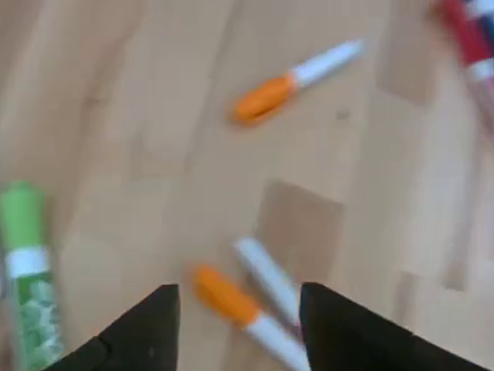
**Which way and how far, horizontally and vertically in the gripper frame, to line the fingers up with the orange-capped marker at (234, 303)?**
Right by 0.3 cm, down by 4.2 cm

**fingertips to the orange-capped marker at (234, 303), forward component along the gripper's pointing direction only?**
7.5 cm

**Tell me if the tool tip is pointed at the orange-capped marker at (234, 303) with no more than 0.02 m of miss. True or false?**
False

